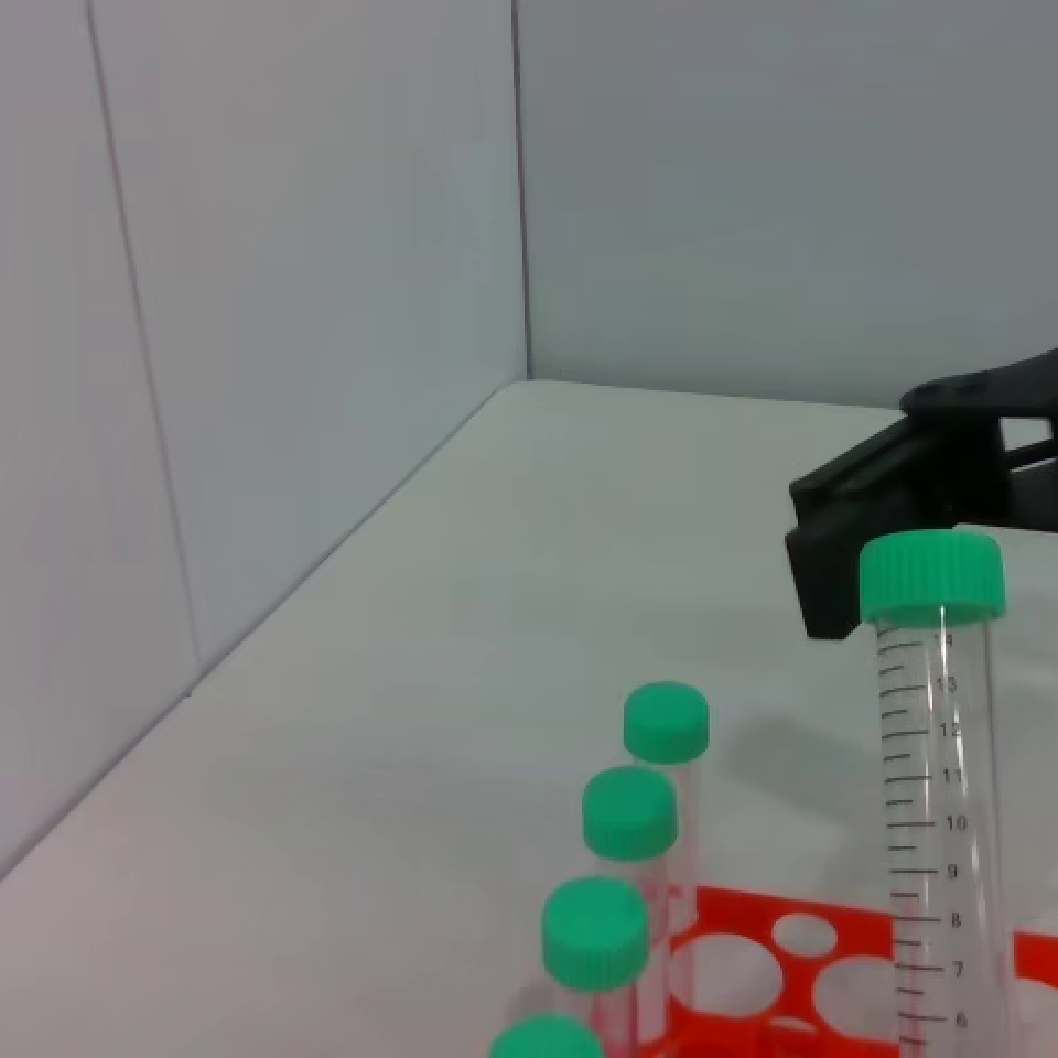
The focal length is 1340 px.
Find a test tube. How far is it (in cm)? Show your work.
Pixel: (596, 915)
Edges: (545, 967), (644, 967)
Apparent size = 644 - 545 = 99 px
Real size ≈ 1.9 cm
Distance from the camera = focal length * real size / apparent size = 1340 * 1.9 / 99 = 25.7 cm
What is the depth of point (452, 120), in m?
0.70
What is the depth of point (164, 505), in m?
0.49
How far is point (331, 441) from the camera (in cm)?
61.2
